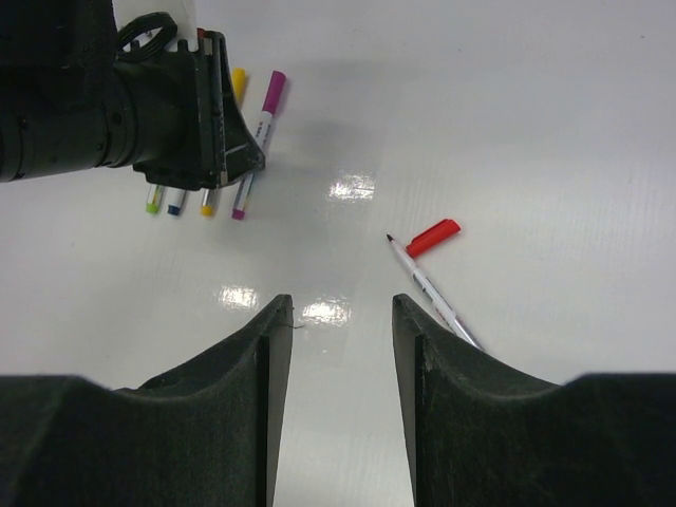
[request] If you tore the picture into two strips with a vertical tear separating the red cap @ 447,227 from the purple cap @ 278,79, which strip would the purple cap @ 278,79 be on, the left or right strip?
[reply] Left.
[request] Suppose a robot labels objects in order along a horizontal pass, and the purple cap @ 278,79 gets a later label than the red cap @ 447,227. Did it start at the right or left?
[reply] Right.
